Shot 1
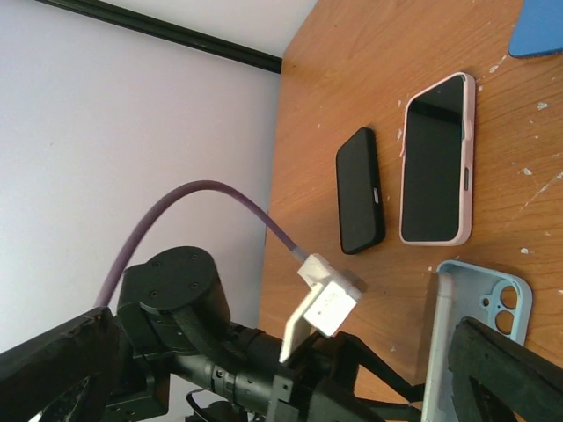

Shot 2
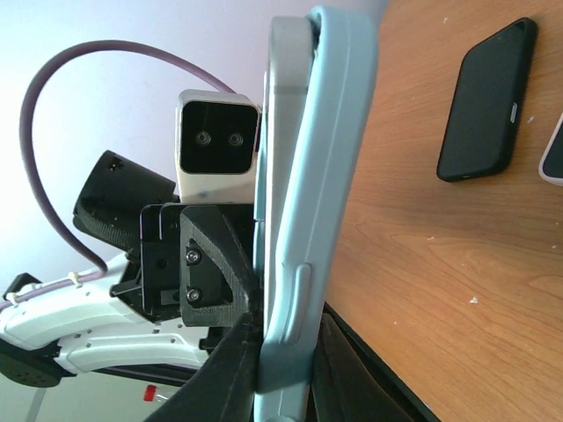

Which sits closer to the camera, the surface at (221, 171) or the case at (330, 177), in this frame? the case at (330, 177)
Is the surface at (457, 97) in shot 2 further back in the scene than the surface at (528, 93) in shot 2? yes
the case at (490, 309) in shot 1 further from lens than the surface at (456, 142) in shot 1 no
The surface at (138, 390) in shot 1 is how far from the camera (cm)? 25.9 centimetres
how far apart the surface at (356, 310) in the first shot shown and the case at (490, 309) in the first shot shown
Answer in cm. 17.3 centimetres
